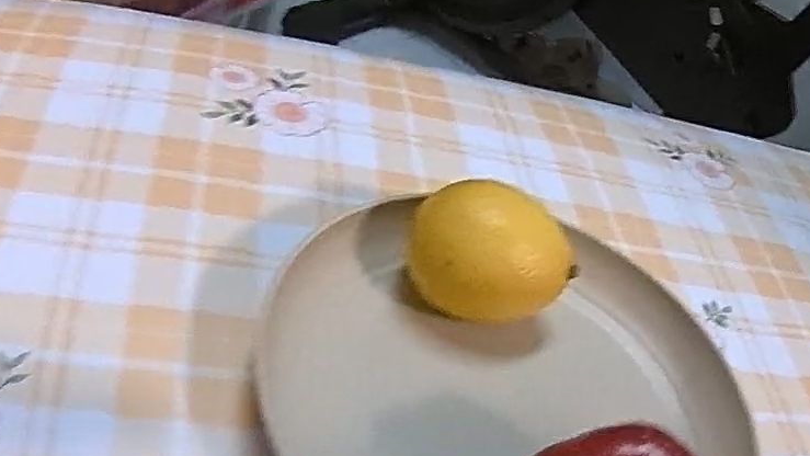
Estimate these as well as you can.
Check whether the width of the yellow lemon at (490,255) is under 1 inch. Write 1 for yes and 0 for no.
0
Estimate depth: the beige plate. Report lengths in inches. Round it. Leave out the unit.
12
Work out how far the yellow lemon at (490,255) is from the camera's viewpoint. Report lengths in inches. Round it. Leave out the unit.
12
